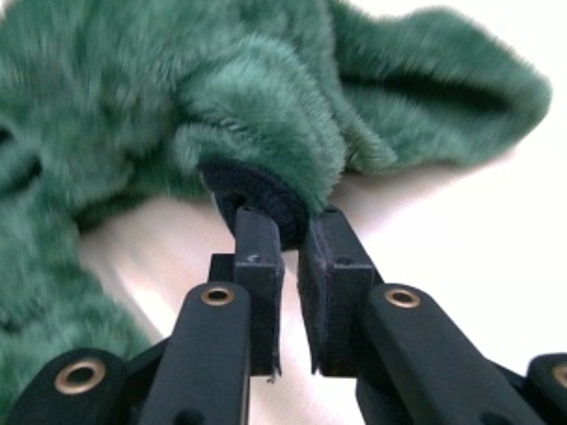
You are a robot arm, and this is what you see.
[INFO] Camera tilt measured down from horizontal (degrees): 61
